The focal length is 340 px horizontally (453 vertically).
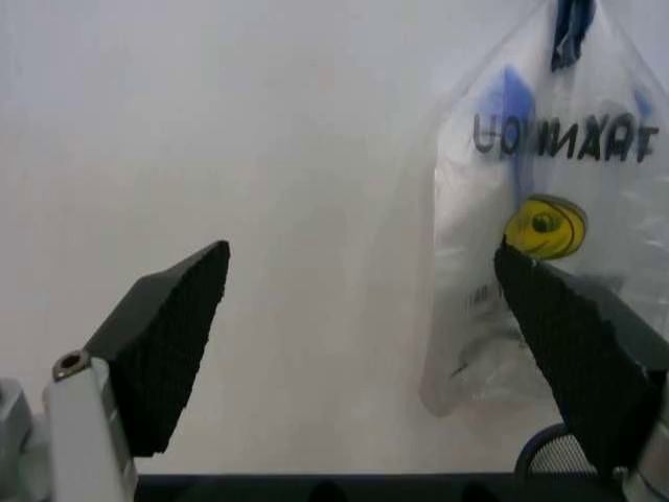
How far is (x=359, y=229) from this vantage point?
423mm

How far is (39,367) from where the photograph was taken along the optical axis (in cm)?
45.9

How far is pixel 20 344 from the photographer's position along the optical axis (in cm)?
45.0

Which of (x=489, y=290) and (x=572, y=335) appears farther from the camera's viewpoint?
(x=489, y=290)

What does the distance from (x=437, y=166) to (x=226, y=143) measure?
0.241m

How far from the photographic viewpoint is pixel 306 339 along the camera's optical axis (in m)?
0.452

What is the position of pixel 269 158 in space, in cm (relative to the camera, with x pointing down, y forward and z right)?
(-8.4, 40.3, -7.5)

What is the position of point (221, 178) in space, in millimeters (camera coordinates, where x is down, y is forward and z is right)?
(-67, 407, -134)

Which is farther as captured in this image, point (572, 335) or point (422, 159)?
point (422, 159)

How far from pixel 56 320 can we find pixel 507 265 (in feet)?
1.772

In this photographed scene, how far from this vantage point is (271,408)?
0.472 metres

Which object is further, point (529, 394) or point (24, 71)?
point (529, 394)

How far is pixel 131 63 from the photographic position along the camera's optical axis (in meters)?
0.377

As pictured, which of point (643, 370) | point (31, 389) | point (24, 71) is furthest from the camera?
point (31, 389)

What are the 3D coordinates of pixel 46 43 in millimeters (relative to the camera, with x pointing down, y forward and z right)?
(-172, 371, -315)

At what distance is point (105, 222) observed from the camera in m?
0.416

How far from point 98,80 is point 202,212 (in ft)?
0.510

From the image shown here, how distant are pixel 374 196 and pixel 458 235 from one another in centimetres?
10.4

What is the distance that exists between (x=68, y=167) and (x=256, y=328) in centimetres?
26.7

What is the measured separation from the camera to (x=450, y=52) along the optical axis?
38.3cm

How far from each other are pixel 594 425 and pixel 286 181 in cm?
36.3

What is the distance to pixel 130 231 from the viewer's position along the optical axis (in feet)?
1.374

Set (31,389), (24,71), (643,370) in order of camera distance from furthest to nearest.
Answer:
(31,389)
(24,71)
(643,370)
